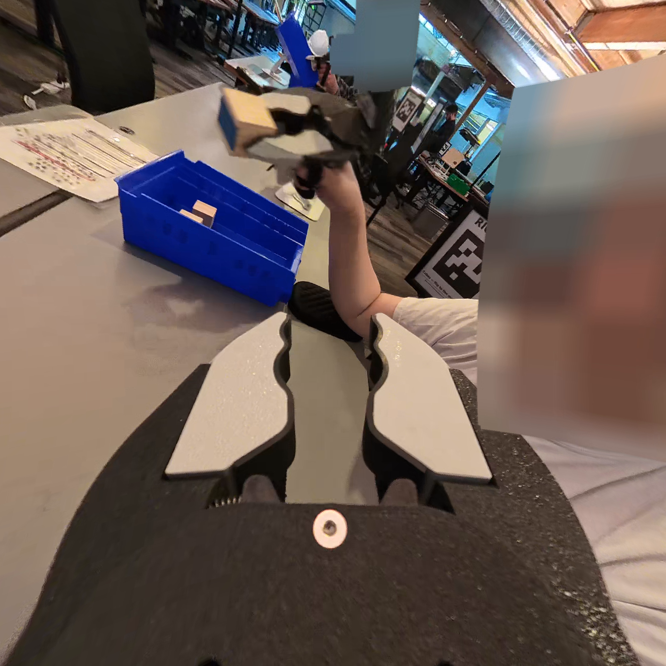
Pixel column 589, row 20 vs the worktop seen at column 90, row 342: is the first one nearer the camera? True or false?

false

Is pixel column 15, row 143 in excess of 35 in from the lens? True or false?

false

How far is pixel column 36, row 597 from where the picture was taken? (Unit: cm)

20.8 cm

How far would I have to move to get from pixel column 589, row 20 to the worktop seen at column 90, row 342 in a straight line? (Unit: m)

7.330 m

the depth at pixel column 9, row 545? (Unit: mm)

216 mm

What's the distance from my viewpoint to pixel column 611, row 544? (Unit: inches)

9.4 in

